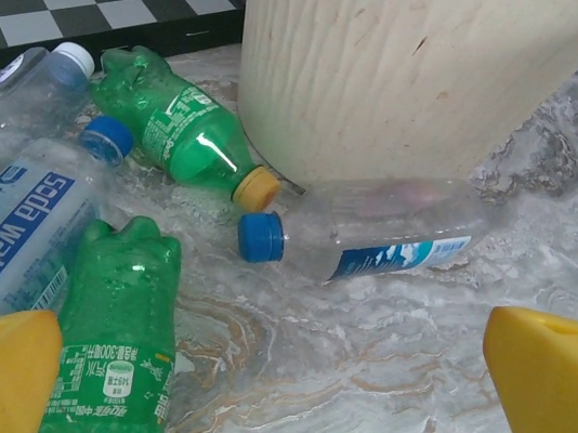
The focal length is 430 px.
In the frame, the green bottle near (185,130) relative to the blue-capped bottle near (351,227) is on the left.
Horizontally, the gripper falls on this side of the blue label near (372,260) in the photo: left
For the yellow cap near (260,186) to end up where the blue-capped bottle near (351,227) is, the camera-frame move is 54 millimetres to the right, 24 millimetres down and 24 millimetres back.
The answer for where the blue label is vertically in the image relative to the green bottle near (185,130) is down.
